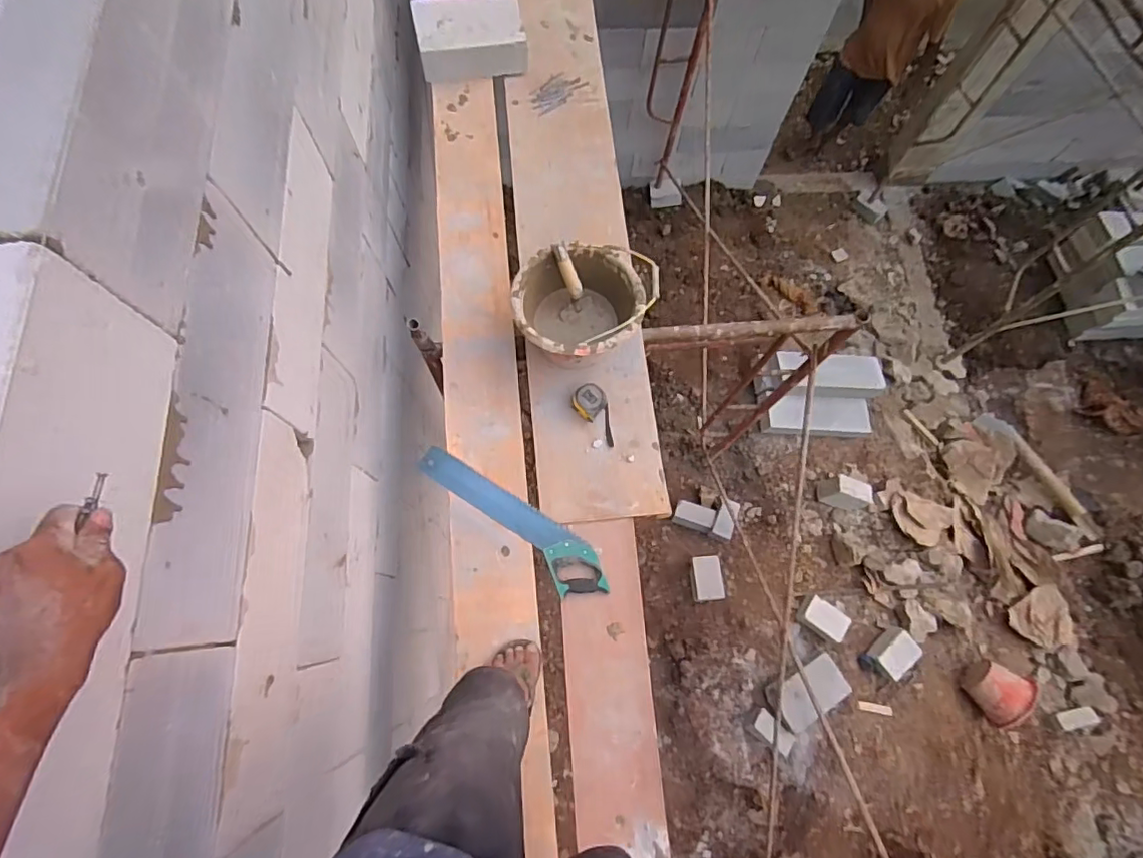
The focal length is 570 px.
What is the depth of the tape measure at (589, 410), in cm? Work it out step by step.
Edge pixels: (571, 396), (614, 443)
True size ≈ 15.0 cm
Size in the image = √((614 - 571)² + (443 - 396)²) = 64 px
Depth = focal length × true size / size in the image = 570 × 15.0 / 64 = 133.6 cm
